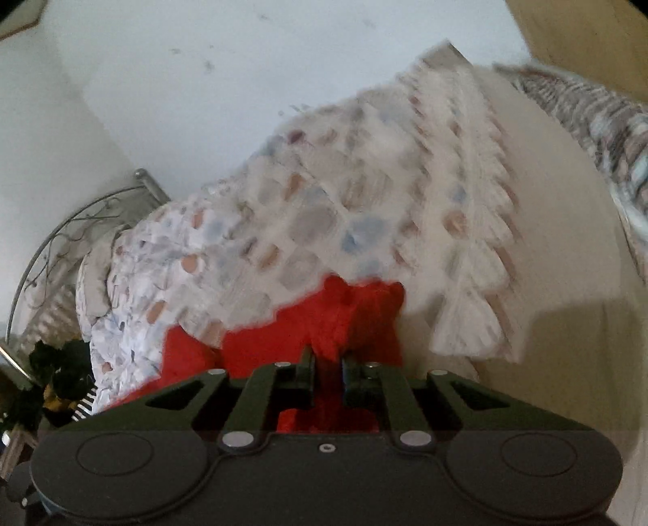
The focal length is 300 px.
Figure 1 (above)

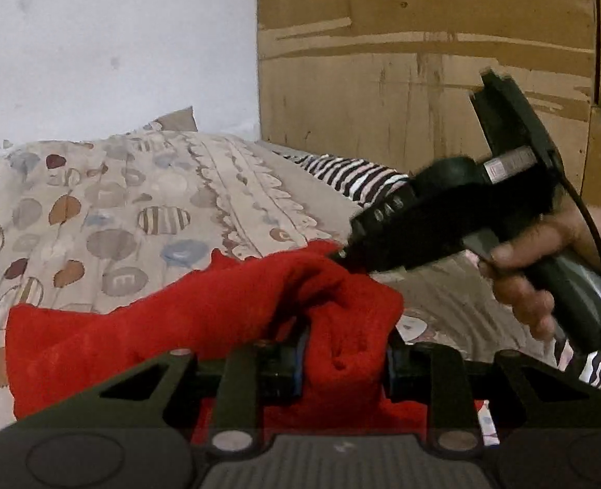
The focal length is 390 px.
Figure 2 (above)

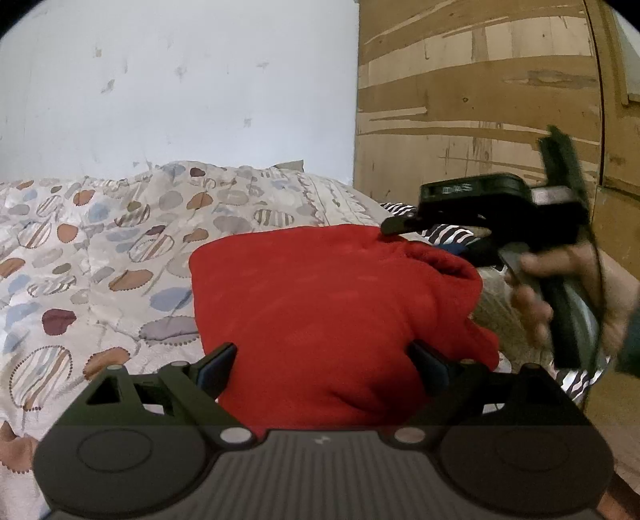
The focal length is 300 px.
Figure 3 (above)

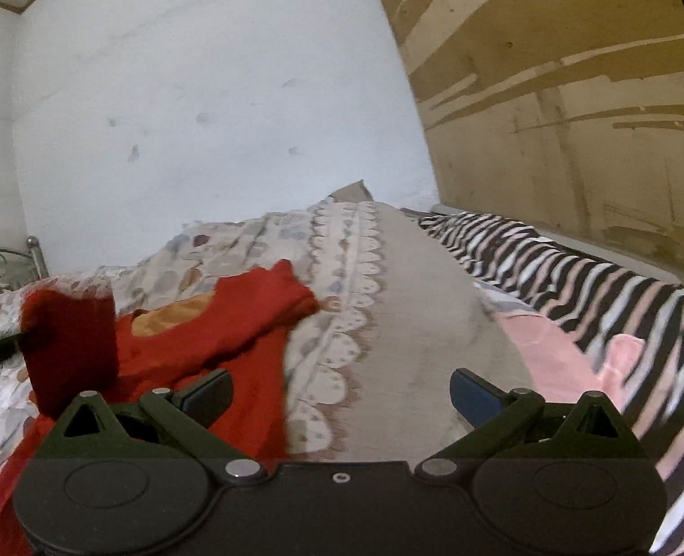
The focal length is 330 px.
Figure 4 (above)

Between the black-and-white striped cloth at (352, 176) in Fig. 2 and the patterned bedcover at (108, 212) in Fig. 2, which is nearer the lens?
the patterned bedcover
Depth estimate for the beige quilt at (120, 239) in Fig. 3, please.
44.2 cm
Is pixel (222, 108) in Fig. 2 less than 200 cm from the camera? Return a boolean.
true
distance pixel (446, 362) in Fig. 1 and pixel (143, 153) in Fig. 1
220.8 cm
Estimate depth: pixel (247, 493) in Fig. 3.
4.1 cm
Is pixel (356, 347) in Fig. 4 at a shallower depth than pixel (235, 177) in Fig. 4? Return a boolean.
true
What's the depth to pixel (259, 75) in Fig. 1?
122.0 cm
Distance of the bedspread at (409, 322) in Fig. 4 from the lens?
31.0 cm
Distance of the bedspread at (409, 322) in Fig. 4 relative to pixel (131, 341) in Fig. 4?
40.2 cm
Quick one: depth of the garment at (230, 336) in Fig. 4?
33.6 cm
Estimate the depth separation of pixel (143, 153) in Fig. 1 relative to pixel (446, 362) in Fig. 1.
148.9 cm
